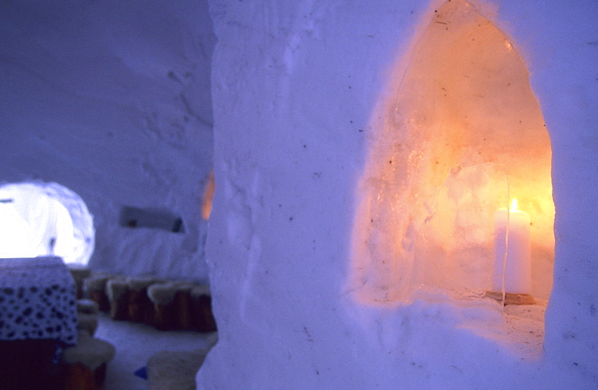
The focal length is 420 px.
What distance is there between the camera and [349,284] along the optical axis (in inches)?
46.0

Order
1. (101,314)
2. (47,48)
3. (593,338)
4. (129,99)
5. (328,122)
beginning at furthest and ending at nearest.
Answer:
(101,314) > (129,99) > (47,48) > (328,122) > (593,338)

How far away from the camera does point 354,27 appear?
119 cm

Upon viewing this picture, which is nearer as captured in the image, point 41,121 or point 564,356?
point 564,356

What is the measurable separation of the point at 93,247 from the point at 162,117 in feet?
9.03

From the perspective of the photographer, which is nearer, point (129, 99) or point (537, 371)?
point (537, 371)

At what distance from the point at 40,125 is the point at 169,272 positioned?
94.0 inches

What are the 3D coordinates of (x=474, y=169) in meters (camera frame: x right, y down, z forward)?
(0.55, -0.08, 1.34)

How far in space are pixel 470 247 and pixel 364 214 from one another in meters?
0.41

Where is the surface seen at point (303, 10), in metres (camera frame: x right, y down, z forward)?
(0.01, -0.58, 1.33)

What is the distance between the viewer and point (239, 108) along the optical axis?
5.13 feet

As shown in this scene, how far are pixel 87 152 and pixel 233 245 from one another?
4.59m

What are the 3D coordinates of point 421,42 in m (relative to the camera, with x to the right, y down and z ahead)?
(0.33, -0.41, 1.13)

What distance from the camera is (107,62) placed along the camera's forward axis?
3.72m

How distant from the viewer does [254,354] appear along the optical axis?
4.57 ft

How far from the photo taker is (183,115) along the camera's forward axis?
14.5 feet

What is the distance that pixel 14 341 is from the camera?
2562 millimetres

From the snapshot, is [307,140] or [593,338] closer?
[593,338]

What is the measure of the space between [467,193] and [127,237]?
547 centimetres

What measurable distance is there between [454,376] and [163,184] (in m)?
5.06

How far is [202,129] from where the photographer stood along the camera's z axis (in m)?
4.45

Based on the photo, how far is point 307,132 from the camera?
1.28 metres

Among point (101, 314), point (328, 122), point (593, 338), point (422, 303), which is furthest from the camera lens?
point (101, 314)
